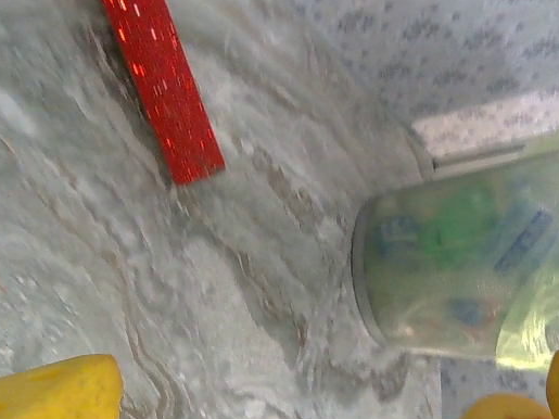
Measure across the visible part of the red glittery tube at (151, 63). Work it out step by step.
Actual size ≈ 3.6 cm
Endpoints: (131, 72), (182, 52)
Size in pixels = √((182 − 131)² + (72 − 52)²) = 55 px
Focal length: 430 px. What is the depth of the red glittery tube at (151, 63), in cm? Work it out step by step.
Depth = focal length × actual size / size in pixels = 430 × 3.6 / 55 = 28.1 cm
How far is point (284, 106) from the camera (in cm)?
44.6
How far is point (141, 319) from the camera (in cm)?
27.8
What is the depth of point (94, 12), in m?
0.28
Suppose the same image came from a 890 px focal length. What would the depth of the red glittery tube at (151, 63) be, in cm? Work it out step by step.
Depth = focal length × actual size / size in pixels = 890 × 3.6 / 55 = 58.3 cm
